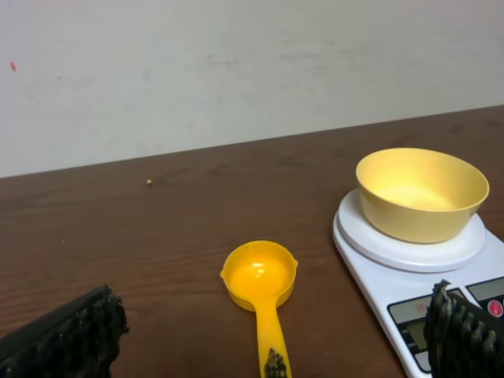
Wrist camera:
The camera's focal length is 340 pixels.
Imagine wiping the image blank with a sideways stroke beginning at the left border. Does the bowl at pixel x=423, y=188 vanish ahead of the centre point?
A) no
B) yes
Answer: A) no
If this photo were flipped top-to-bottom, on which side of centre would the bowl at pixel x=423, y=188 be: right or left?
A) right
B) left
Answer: A) right
